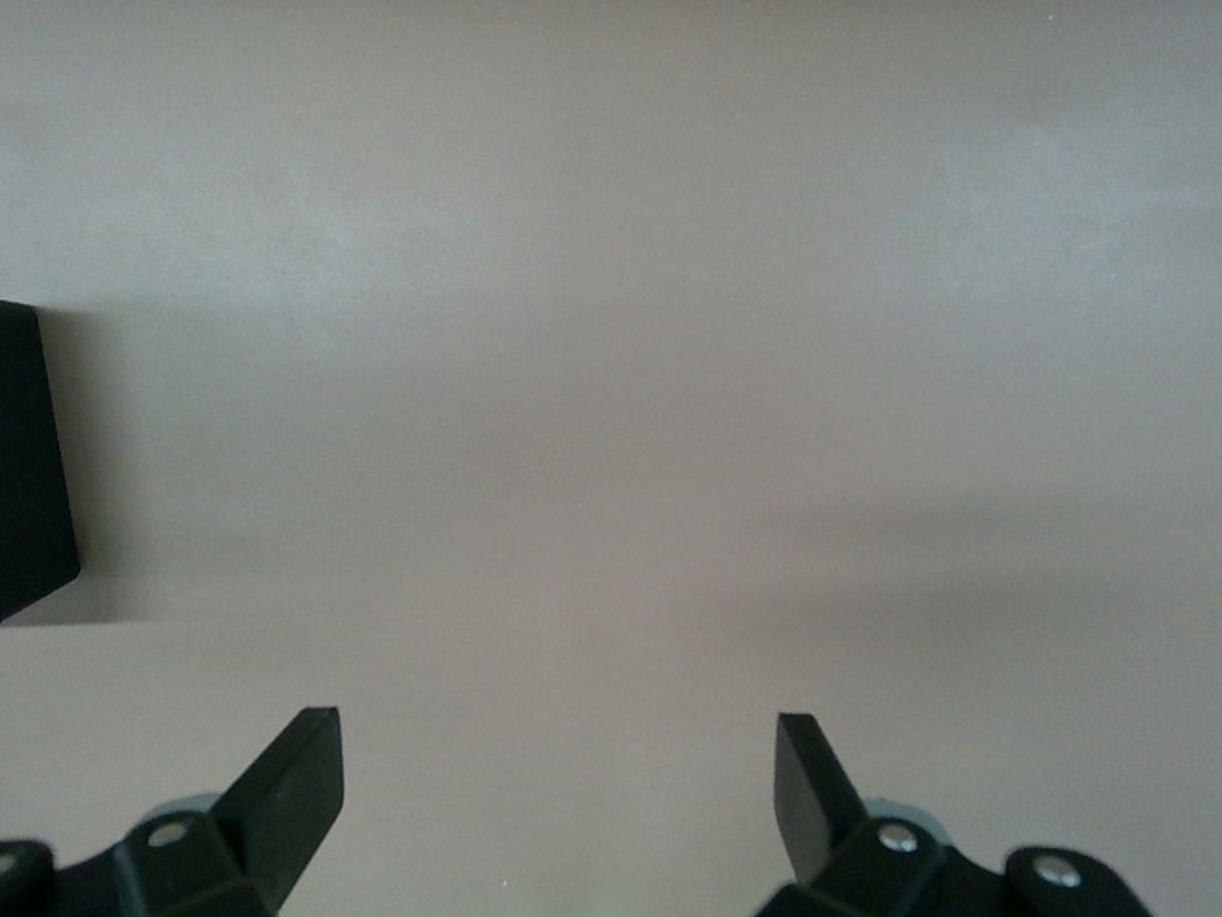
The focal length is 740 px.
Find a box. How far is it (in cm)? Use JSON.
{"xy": [29, 480], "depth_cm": 55.1}
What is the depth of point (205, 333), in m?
0.572
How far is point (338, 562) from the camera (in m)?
0.601
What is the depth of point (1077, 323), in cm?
56.7
